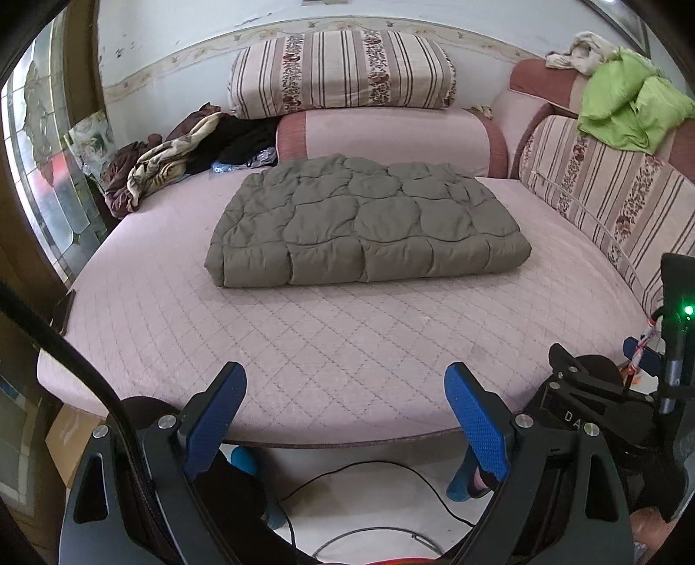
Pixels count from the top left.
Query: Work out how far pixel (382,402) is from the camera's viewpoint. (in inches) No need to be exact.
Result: 11 in
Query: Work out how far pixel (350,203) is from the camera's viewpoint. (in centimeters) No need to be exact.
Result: 38 cm
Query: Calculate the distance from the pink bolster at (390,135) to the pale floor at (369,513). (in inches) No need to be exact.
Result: 41 in
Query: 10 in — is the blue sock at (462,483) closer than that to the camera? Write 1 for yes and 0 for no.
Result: 0
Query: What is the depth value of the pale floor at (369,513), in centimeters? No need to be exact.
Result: 47 cm
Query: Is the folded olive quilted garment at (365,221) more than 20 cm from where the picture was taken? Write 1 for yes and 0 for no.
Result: 1
